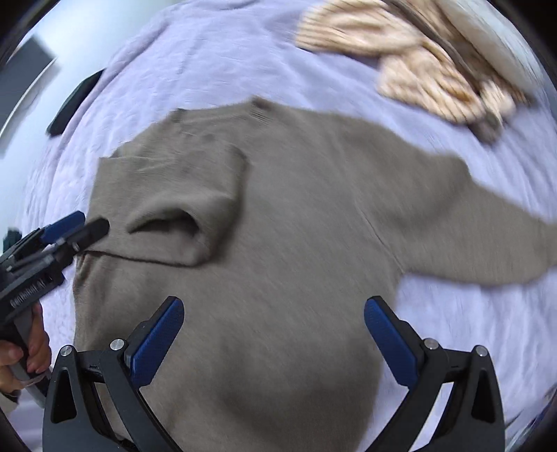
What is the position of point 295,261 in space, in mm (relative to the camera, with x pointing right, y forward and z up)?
(20, 185, -22)

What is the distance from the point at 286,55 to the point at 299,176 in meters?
0.28

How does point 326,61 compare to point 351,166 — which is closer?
point 351,166

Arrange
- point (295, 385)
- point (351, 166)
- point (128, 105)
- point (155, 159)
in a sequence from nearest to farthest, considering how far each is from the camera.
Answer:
point (295, 385) → point (351, 166) → point (155, 159) → point (128, 105)

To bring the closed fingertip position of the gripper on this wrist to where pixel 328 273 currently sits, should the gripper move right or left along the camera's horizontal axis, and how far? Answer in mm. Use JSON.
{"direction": "right", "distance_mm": 46}

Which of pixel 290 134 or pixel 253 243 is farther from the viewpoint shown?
pixel 290 134

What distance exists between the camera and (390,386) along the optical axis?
0.454ft

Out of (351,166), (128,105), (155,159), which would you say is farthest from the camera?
(128,105)

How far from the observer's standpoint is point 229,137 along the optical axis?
23.6 cm

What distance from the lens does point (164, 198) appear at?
214 millimetres

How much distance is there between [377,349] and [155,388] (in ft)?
0.72

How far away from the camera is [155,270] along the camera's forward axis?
20.0 cm

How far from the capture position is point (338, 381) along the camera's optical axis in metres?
0.15

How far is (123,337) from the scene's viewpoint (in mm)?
179

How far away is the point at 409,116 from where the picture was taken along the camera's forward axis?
0.688ft

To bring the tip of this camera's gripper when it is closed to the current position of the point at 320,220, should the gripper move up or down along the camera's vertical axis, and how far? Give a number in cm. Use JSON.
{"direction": "up", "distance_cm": 5.0}

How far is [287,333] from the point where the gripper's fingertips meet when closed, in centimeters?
6.0

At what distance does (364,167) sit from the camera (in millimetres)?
200

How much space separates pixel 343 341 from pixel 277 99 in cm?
29.2

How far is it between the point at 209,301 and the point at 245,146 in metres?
0.17

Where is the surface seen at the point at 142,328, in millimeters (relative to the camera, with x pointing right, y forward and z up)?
(-58, 77, -41)

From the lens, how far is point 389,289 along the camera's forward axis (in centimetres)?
16.5

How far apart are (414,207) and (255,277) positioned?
0.17 metres

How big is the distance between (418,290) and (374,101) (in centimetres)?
24.1

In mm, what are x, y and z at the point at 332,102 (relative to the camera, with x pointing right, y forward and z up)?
(78, 231, 173)

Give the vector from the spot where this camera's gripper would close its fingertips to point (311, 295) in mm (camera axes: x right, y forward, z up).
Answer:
(31, 45, -13)
